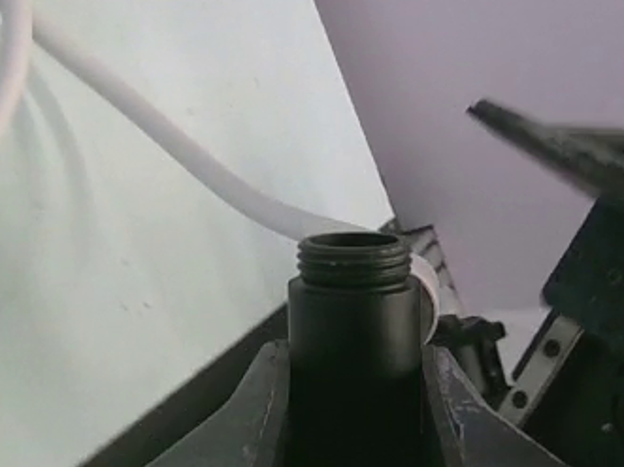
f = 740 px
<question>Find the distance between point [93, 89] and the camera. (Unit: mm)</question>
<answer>Around 479mm.</answer>
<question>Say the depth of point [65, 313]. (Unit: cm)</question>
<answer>It's 41.4cm away.</answer>
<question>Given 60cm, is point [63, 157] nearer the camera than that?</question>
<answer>yes</answer>
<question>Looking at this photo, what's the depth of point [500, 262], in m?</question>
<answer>Close to 0.839m.</answer>
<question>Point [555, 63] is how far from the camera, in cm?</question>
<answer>Estimated at 75.2cm.</answer>
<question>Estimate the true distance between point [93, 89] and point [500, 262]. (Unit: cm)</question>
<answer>Around 52.1cm.</answer>
